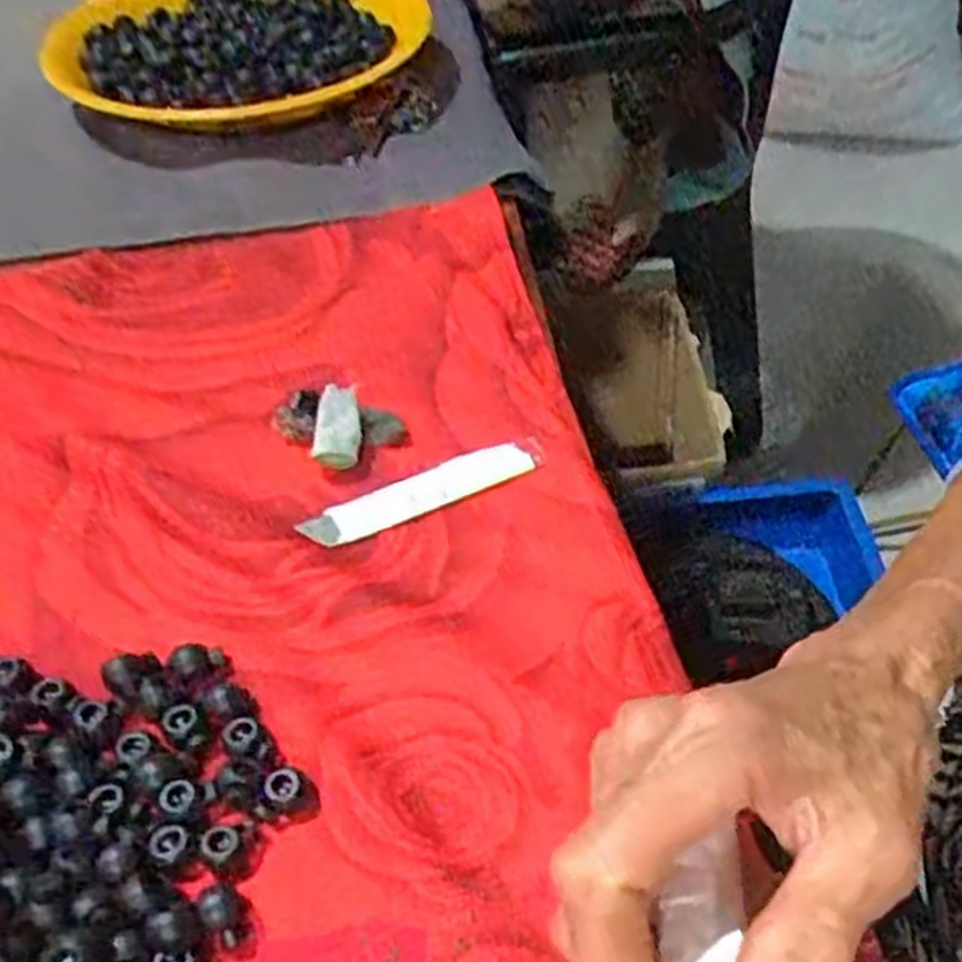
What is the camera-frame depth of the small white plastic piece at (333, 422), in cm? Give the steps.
Edges: (346, 387), (332, 470)
Real size across the view ≈ 3.7 cm
Size in pixels = √((346 - 332)² + (470 - 387)²) = 84 px
Focal length ≈ 980 px
Distance from the camera = focal length · real size / size in pixels = 980 · 3.7 / 84 = 43.2 cm
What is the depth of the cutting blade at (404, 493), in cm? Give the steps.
Edges: (308, 541), (528, 451)
Real size across the view ≈ 10.2 cm
Size in pixels = √((528 - 308)² + (541 - 451)²) = 238 px
Distance from the camera = focal length · real size / size in pixels = 980 · 10.2 / 238 = 42.0 cm
